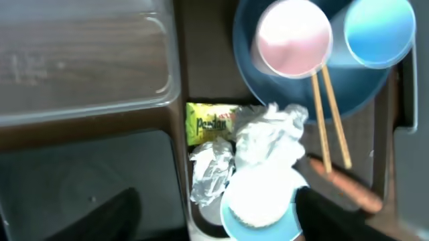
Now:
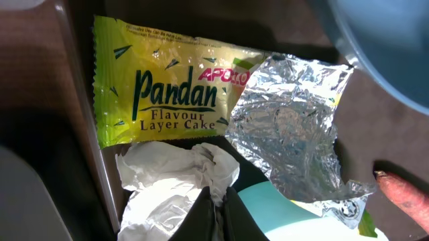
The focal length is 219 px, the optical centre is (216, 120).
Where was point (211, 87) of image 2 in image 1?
[223, 120]
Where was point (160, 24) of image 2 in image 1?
[206, 99]
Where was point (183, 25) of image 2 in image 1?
[213, 99]
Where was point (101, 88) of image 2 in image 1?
[187, 121]
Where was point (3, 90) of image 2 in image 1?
[152, 124]
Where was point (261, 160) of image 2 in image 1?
[244, 145]
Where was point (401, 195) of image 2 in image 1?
[321, 168]
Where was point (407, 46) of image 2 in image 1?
[299, 100]
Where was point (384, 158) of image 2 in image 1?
[311, 152]
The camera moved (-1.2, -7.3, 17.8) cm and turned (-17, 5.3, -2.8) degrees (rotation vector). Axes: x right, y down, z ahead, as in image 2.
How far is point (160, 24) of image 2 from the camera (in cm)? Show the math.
In image 1: (206, 99)
Lens distortion: small
With the camera's turn undone = (206, 99) rotated by (17, -5.3, 2.8) degrees = (187, 28)
Shift in x = 187 − 160 = 27 px
Pixels from centre = 187 − 216 = -29 px
Depth = (focal length × move right − pixels from centre × move ahead) / shift = (219 × (-1.2) − (-29) × 17.8) / 27 = (-262.8 − (-516.2)) / 27 = 253.4 / 27 = 9.4 cm
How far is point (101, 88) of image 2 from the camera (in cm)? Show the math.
In image 1: (187, 121)
Lens distortion: small
With the camera's turn undone = (187, 121) rotated by (17, -5.3, 2.8) degrees = (166, 51)
Shift in x = 166 − 101 = 65 px
Pixels from centre = 166 − 216 = -50 px
Depth = (focal length × move right − pixels from centre × move ahead) / shift = (219 × (-1.2) − (-50) × 17.8) / 65 = (-262.8 − (-890)) / 65 = 627.2 / 65 = 9.6 cm
